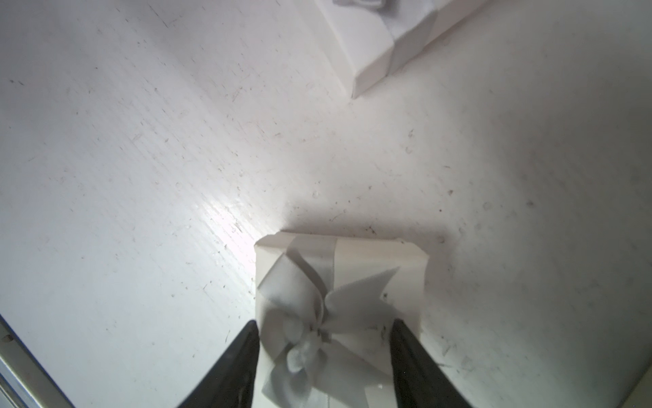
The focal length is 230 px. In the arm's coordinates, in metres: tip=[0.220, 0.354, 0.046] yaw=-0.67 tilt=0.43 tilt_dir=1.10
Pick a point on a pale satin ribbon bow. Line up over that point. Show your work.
Pale satin ribbon bow: at (315, 363)
Where the gripper would land: (325, 332)
Error right in the image ≈ -0.003 m
Error up in the image ≈ -0.009 m
Image right, in the arm's axes = (cos(yaw), sin(yaw)) = (cos(-0.67), sin(-0.67)) = (0.784, -0.621)
Image up, in the arm's axes = (-sin(yaw), cos(yaw)) = (0.621, 0.784)
Move = error right × image right + error up × image up = -0.003 × (0.784, -0.621) + (-0.009) × (0.621, 0.784) = (-0.008, -0.005) m
Target = tip + move = (0.220, 0.354) + (-0.008, -0.005) = (0.212, 0.349) m
Length of the move = √((-0.008)² + (-0.005)²) = 0.009 m
Already lined up (within 0.02 m)? 0.009 < 0.02, so yes
